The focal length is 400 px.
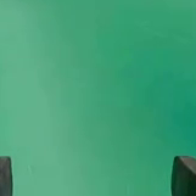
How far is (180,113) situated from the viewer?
1.435ft

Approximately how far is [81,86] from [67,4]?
0.115 meters

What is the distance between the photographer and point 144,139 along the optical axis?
0.410 m

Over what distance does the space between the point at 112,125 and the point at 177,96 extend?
0.087 metres

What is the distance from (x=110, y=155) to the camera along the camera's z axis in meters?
0.392

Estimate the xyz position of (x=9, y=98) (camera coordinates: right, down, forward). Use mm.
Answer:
(-90, 0, 394)

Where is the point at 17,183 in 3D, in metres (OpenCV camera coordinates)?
(-0.074, 0.078, 0.354)

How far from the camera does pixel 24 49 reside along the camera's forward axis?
1.406 ft

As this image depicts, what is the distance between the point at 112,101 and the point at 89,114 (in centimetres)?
3.2

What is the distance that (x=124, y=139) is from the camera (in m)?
0.404

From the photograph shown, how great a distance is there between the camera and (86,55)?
44.5 centimetres

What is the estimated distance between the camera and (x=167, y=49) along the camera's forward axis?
0.479m

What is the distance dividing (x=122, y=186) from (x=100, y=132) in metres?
0.059

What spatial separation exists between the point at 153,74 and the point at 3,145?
0.619ft

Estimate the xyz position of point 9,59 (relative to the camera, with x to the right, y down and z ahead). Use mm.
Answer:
(-95, -42, 417)

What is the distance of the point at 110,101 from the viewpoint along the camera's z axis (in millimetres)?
423

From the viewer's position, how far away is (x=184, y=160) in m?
0.104
